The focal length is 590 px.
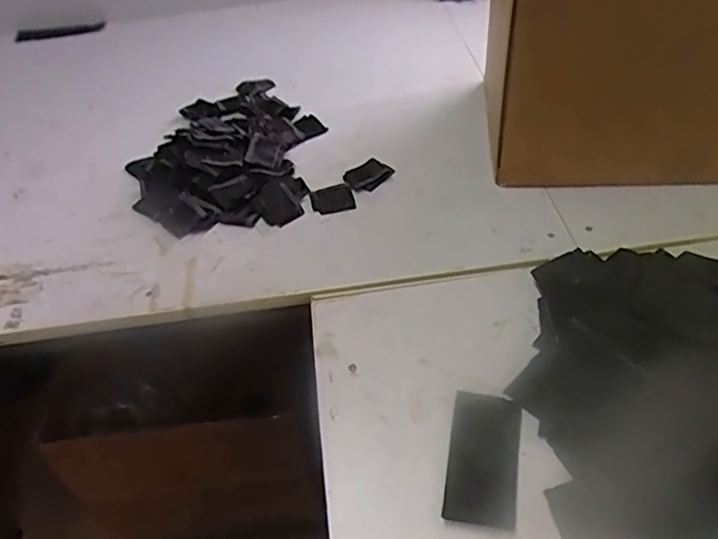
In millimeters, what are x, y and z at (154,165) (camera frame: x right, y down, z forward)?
(-299, -152, 861)

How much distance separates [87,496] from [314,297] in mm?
585

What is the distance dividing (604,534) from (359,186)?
19.28 inches

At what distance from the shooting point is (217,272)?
2.289 feet

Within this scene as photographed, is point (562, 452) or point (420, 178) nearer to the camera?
point (562, 452)

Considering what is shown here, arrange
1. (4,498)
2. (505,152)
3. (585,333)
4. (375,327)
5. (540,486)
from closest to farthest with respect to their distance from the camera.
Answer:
1. (540,486)
2. (585,333)
3. (375,327)
4. (505,152)
5. (4,498)

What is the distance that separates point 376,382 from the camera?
55.4 centimetres

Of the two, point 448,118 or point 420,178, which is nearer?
point 420,178

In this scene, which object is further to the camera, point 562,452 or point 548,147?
point 548,147

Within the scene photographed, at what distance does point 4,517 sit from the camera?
1085mm

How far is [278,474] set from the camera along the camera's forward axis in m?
0.938

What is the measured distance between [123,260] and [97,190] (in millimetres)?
298

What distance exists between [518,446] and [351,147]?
50.5 centimetres

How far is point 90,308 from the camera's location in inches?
26.49

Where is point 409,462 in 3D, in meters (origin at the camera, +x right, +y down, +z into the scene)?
(0.041, 0.158, 0.484)

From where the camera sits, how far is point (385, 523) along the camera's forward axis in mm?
452

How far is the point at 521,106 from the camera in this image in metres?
0.681

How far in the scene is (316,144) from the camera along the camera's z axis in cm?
89.5

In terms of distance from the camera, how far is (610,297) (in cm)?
52.7

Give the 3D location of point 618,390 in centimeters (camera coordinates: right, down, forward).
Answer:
(21.5, 10.0, 48.9)

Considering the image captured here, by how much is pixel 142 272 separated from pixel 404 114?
0.447 metres

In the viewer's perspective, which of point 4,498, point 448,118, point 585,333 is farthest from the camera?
point 4,498

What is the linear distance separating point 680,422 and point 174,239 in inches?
23.35
